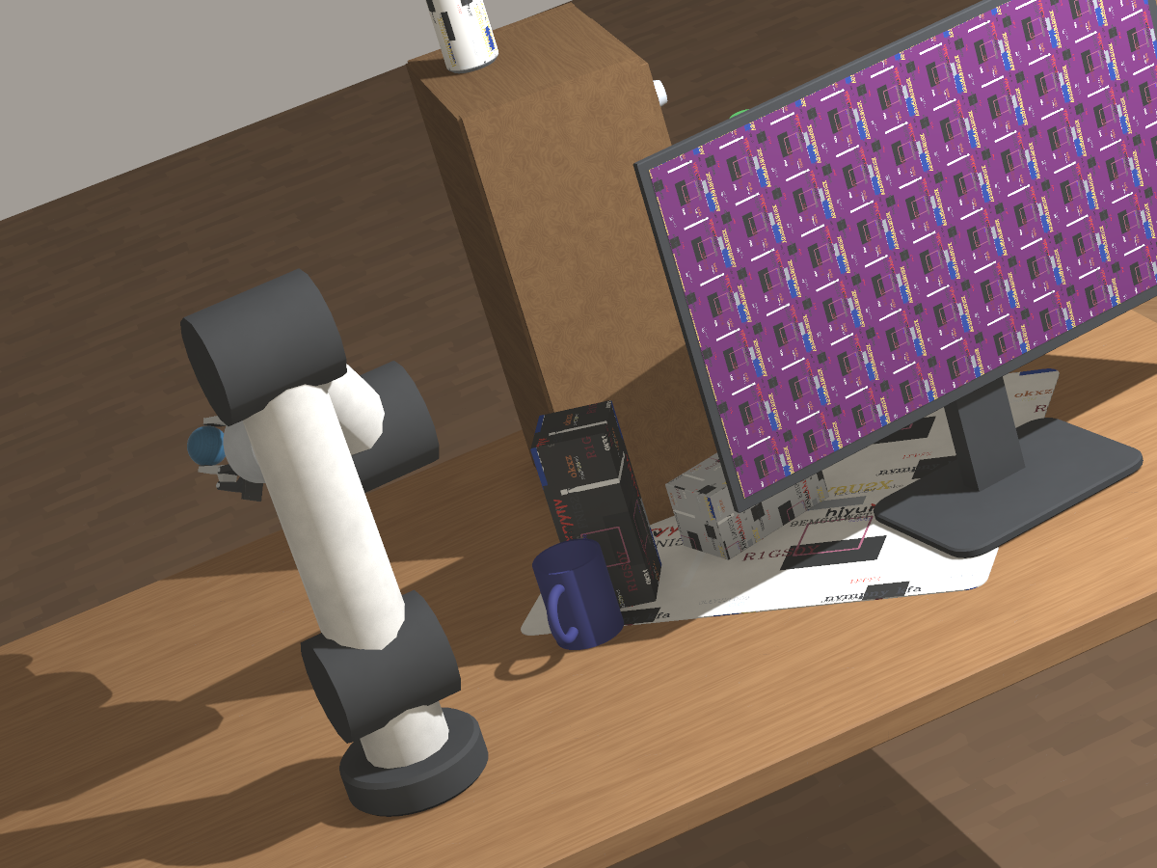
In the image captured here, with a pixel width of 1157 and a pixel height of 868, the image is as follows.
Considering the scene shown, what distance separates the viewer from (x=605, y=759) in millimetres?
2753

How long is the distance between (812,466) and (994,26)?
42.9cm

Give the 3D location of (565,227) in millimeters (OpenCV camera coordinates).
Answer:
(-12, -197, 3021)

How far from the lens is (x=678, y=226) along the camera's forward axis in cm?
275.0

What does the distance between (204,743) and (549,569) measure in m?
0.365

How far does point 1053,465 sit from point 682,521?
35.9 centimetres

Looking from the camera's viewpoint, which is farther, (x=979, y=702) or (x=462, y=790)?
(x=979, y=702)

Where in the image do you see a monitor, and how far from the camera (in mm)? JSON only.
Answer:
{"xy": [921, 257], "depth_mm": 2880}

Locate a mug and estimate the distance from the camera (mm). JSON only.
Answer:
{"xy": [578, 594], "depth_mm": 2924}

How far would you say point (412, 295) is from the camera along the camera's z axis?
6.166 meters

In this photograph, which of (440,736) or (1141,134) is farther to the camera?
(1141,134)

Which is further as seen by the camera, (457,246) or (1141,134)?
(457,246)

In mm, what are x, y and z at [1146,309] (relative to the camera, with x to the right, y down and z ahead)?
(730, -160, 4079)

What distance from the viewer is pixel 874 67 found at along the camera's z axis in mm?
2808

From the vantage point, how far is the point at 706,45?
23.222 feet

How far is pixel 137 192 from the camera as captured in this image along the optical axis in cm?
728.8

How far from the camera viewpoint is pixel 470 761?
9.093 feet

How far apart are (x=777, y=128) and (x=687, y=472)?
42.6 centimetres

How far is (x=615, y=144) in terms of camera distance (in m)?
3.006
